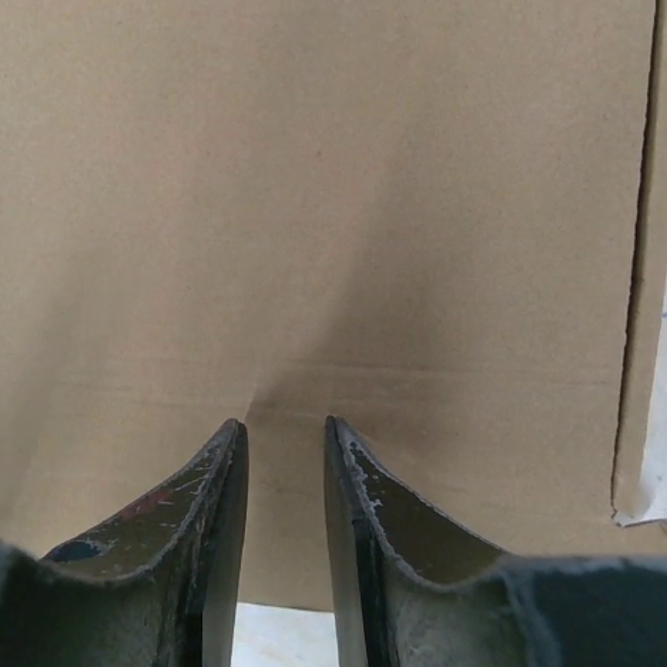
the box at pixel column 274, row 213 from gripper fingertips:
6 centimeters
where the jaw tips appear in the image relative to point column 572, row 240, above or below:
below
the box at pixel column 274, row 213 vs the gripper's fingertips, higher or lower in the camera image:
higher
